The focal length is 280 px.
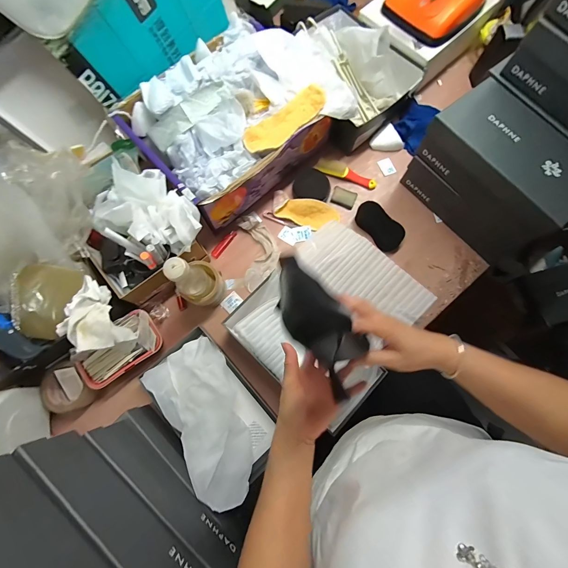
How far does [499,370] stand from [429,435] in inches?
4.52

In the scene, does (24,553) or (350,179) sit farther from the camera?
(350,179)

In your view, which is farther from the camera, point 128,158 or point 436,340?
point 128,158

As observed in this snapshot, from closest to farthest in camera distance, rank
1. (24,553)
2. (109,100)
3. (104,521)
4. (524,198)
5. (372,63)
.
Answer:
(24,553) < (104,521) < (524,198) < (109,100) < (372,63)

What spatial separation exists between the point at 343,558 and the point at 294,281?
23.9 centimetres

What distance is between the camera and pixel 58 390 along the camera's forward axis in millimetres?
593

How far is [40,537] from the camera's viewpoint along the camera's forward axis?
0.267 m

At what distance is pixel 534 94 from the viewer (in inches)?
21.64

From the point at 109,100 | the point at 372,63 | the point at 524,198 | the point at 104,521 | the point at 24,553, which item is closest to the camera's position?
the point at 24,553

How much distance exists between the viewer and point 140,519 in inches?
14.37

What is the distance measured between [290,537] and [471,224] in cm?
68.9

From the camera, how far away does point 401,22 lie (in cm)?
70.1

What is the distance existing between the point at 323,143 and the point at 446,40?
38.0 cm

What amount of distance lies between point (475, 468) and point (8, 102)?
2.928 ft

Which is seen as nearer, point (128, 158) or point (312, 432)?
point (312, 432)

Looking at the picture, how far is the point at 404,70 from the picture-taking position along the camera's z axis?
72.1 cm

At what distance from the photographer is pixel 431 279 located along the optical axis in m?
0.677

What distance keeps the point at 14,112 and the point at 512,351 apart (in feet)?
5.798

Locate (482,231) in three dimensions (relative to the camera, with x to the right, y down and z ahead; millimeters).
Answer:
(451, -119, 653)

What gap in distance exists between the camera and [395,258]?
0.694 m

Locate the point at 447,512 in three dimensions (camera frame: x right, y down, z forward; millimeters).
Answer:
(135, 188, 234)

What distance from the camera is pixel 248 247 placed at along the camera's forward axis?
707 millimetres

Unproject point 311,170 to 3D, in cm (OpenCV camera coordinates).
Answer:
(6.8, -28.2, 70.9)
